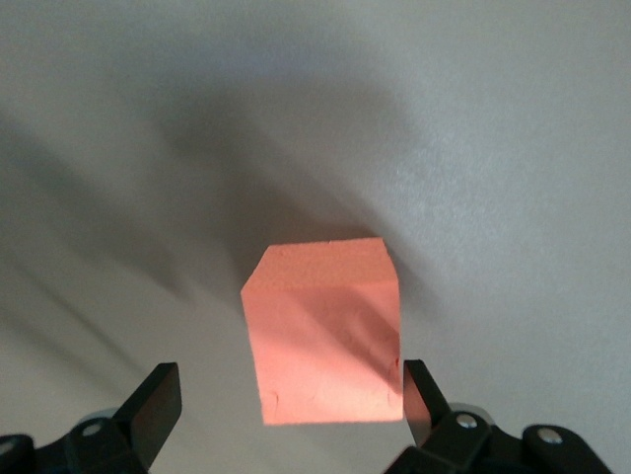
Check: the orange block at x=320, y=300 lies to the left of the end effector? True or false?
False.
